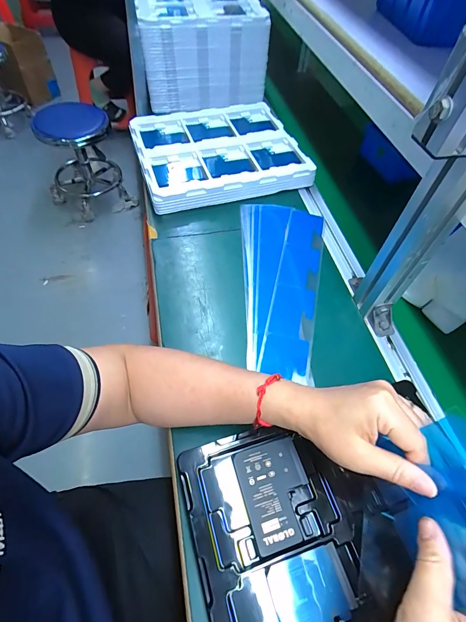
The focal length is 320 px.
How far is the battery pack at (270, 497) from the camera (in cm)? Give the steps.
Edge pixels: (261, 443), (291, 547)
Actual span: about 10.7 cm
Span in the image = sqrt((291 - 261)^2 + (547 - 443)^2) = 108 px
Depth = focal length * actual span / span in the image = 320 * 10.7 / 108 = 31.7 cm
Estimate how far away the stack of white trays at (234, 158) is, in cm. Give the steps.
Edge pixels: (140, 170), (296, 141)
Actual span: about 33.1 cm
Span in the image = sqrt((296 - 140)^2 + (170 - 141)^2) = 159 px
Depth = focal length * actual span / span in the image = 320 * 33.1 / 159 = 66.6 cm
